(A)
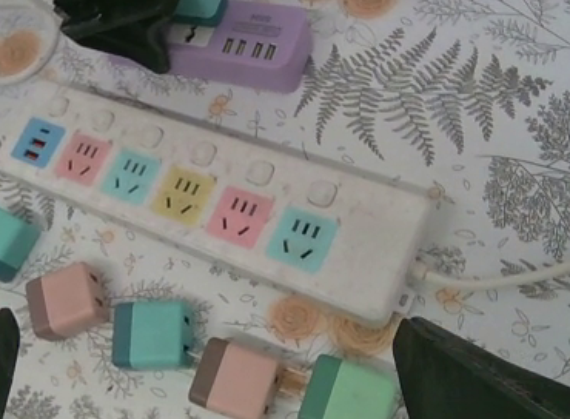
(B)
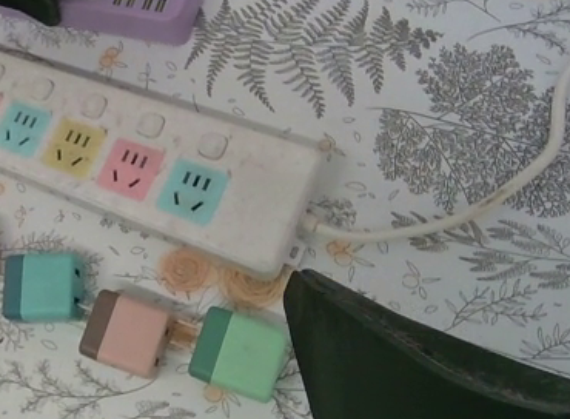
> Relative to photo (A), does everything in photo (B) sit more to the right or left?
Left
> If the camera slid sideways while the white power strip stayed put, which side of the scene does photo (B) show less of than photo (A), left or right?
Left
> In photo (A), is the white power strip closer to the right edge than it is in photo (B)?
Yes
